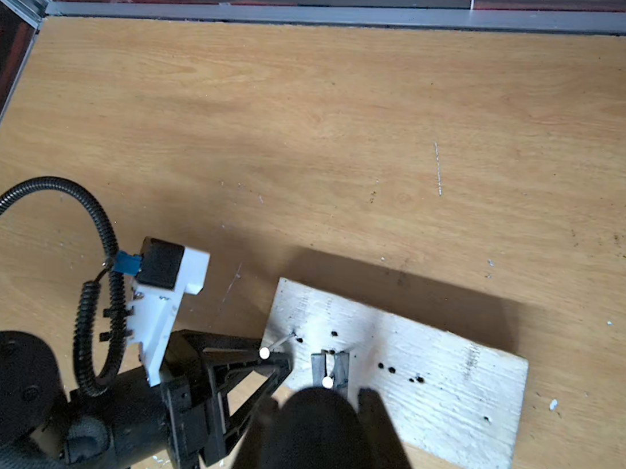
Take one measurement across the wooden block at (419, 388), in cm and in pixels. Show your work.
True span ≈ 19.9 cm
Edge pixels: (264, 335), (518, 423)
Apparent span = √((518 - 264)² + (423 - 335)²) = 269 px
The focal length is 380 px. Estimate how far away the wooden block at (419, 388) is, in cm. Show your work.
Distance = focal length · true span / apparent span = 380 · 19.9 / 269 = 28.1 cm
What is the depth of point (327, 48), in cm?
44.3
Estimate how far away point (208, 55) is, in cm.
49.3
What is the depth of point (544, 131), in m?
0.35
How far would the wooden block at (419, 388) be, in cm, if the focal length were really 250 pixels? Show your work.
Distance = focal length · true span / apparent span = 250 · 19.9 / 269 = 18.5 cm
